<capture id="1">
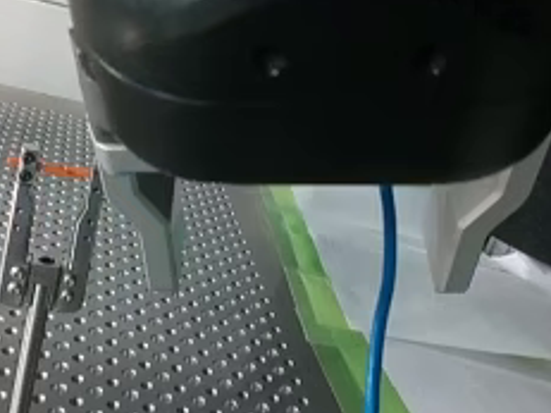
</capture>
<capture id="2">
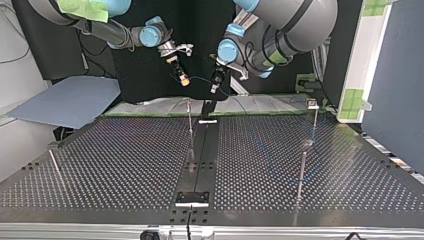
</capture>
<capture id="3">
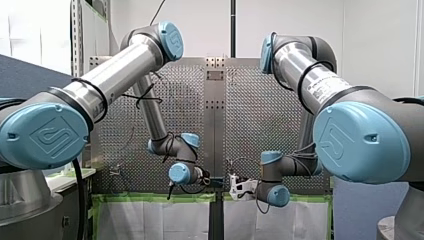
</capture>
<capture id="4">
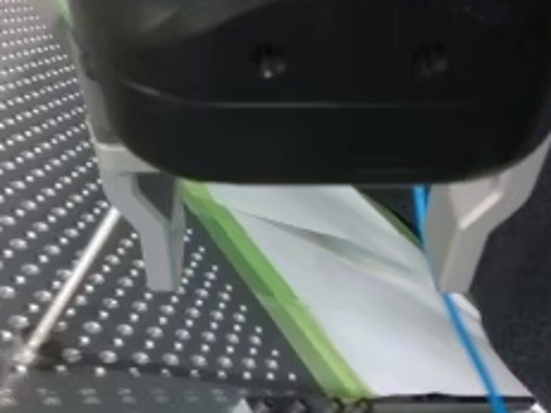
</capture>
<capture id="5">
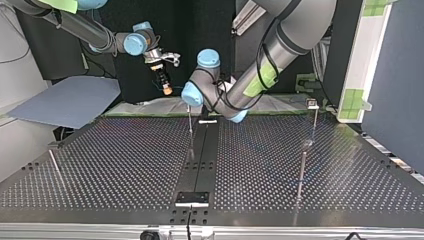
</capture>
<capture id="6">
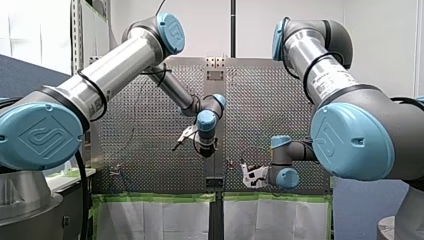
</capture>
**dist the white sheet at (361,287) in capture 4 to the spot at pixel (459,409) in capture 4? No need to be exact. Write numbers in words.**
One hundred thirty-five millimetres

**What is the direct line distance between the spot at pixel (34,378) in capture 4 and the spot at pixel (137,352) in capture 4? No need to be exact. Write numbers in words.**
Sixty-seven millimetres

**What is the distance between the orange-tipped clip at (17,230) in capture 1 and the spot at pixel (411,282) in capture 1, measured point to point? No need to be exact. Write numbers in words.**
Four hundred eighty-four millimetres

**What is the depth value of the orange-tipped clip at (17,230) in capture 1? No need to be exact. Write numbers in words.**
Two hundred sixty-six millimetres

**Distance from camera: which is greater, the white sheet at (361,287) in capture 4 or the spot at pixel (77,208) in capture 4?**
The white sheet at (361,287) in capture 4

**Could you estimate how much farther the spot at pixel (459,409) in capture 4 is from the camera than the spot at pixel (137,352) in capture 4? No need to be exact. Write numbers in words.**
Two hundred six millimetres

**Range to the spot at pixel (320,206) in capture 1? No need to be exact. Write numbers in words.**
Seven hundred ninety-four millimetres

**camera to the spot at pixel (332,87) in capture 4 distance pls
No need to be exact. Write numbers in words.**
Eighty-three millimetres

